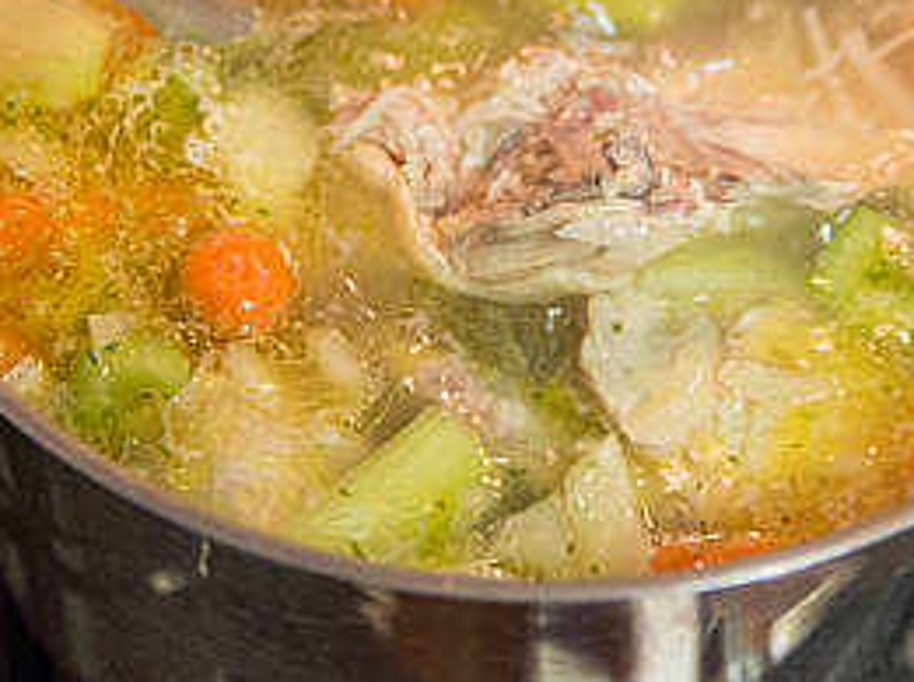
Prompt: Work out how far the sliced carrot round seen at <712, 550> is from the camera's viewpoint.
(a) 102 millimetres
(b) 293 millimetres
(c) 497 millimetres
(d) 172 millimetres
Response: (c) 497 millimetres

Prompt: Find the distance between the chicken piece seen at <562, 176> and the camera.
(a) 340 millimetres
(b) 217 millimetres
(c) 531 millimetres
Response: (c) 531 millimetres

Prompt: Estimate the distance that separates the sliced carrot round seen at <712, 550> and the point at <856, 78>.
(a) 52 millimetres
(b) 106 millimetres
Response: (b) 106 millimetres

